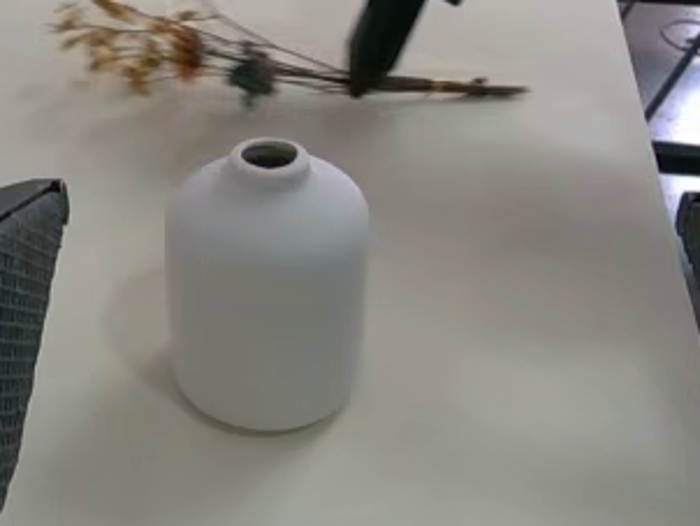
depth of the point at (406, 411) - 35 centimeters
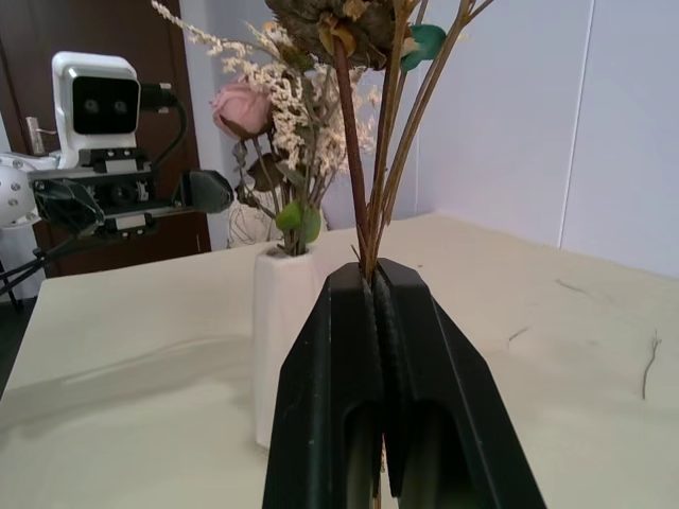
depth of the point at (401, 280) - 8 centimeters
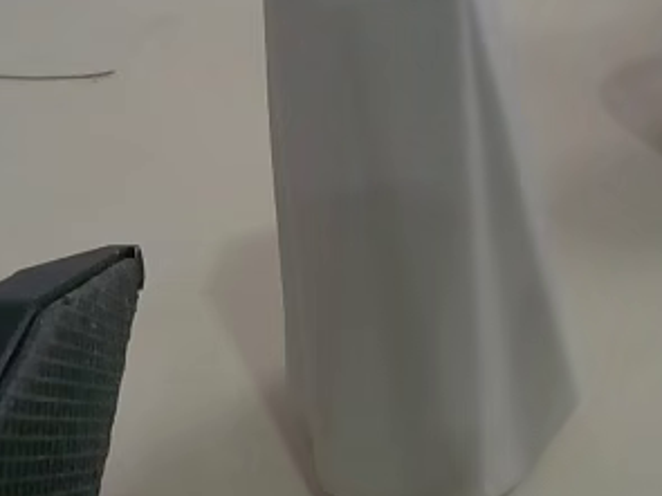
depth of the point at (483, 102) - 16 centimeters
